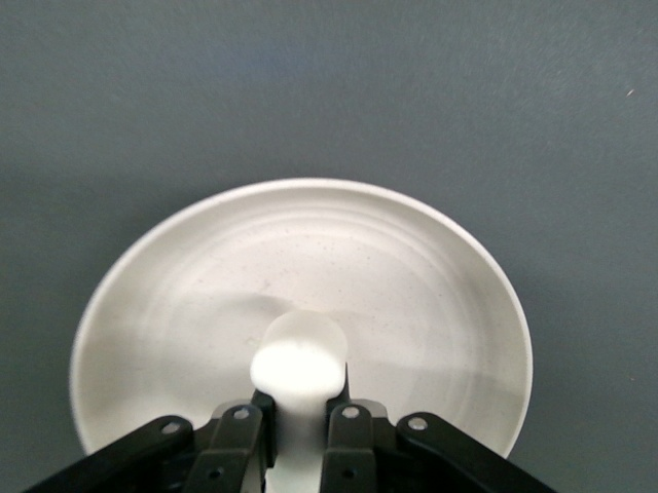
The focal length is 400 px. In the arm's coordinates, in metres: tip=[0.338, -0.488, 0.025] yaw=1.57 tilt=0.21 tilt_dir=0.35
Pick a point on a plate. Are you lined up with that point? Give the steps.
Plate: at (431, 298)
Spot straight below the gripper: (307, 401)
Offset right in the image ≈ 0.058 m
Offset up in the image ≈ 0.032 m
Image right, in the arm's axes = (cos(yaw), sin(yaw)) = (cos(1.57), sin(1.57)) = (0.001, 1.000)
Image up, in the arm's axes = (-sin(yaw), cos(yaw)) = (-1.000, 0.001)
Move = offset right × image right + offset up × image up = 0.058 × (0.001, 1.000) + 0.032 × (-1.000, 0.001) = (-0.032, 0.058) m
Target = tip + move = (0.338, -0.488) + (-0.032, 0.058) = (0.306, -0.430) m
Length of the move = √((-0.032)² + 0.058²) = 0.066 m
Lined up (within 0.02 m)? 0.066 ≥ 0.02, so no
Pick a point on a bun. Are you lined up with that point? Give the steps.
Bun: at (299, 368)
Spot straight below the gripper: (307, 401)
Offset right in the image ≈ -0.002 m
Offset up in the image ≈ 0.033 m
Image right, in the arm's axes = (cos(yaw), sin(yaw)) = (cos(1.57), sin(1.57)) = (0.001, 1.000)
Image up, in the arm's axes = (-sin(yaw), cos(yaw)) = (-1.000, 0.001)
Move = offset right × image right + offset up × image up = -0.002 × (0.001, 1.000) + 0.033 × (-1.000, 0.001) = (-0.033, -0.002) m
Target = tip + move = (0.338, -0.488) + (-0.033, -0.002) = (0.305, -0.490) m
Length of the move = √((-0.033)² + (-0.002)²) = 0.033 m
Lined up (within 0.02 m)? 0.033 ≥ 0.02, so no
